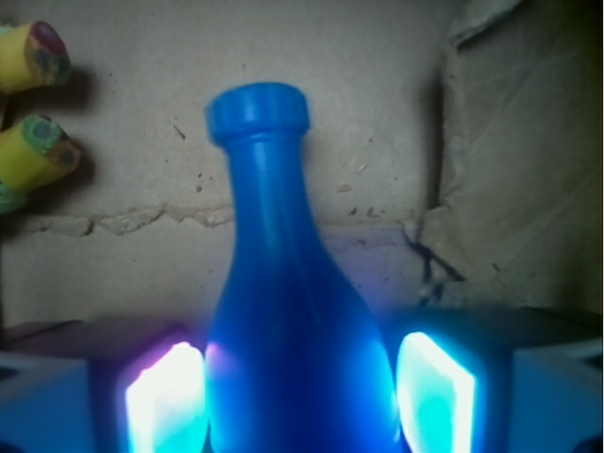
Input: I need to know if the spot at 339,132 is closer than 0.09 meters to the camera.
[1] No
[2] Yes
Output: [2] Yes
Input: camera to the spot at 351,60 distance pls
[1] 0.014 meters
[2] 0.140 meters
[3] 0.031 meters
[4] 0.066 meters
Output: [4] 0.066 meters
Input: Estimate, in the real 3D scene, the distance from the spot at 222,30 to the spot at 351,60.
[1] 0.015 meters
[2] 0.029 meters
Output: [2] 0.029 meters
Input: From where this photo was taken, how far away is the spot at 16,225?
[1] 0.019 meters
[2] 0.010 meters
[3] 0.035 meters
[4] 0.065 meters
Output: [4] 0.065 meters
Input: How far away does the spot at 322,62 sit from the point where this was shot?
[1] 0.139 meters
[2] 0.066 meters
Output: [2] 0.066 meters
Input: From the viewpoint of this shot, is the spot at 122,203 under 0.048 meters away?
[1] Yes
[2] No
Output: [2] No
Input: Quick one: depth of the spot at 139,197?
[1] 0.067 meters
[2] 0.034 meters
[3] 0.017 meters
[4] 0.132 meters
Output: [1] 0.067 meters
